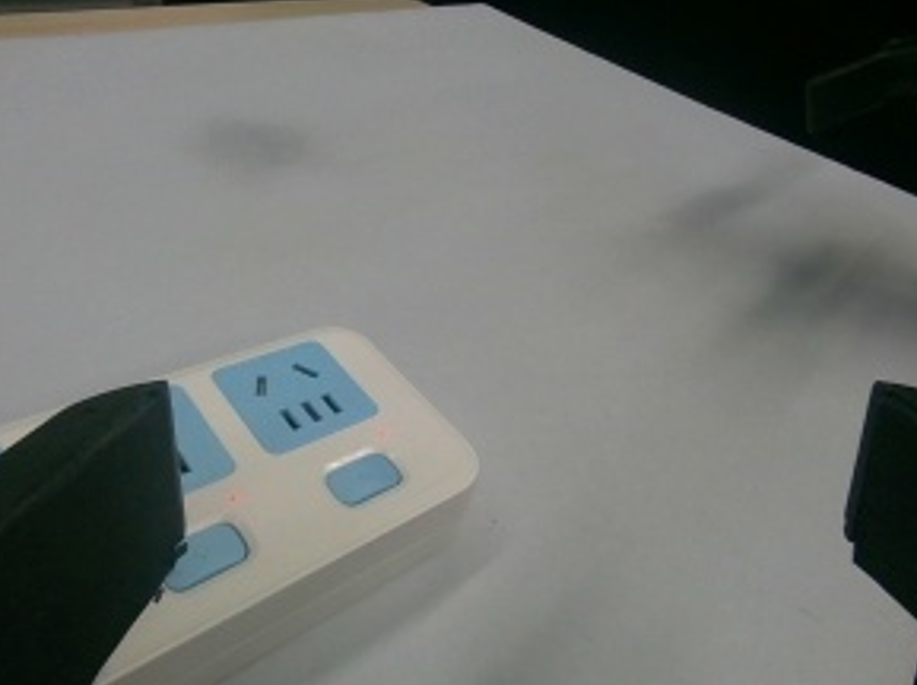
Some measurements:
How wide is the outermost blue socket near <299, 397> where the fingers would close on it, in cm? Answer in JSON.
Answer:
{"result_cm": 3.3}
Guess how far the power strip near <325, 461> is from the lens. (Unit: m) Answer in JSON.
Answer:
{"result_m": 0.173}
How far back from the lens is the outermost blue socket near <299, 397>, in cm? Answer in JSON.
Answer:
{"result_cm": 18.6}
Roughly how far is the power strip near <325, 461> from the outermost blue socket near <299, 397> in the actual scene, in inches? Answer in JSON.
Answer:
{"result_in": 0.9}
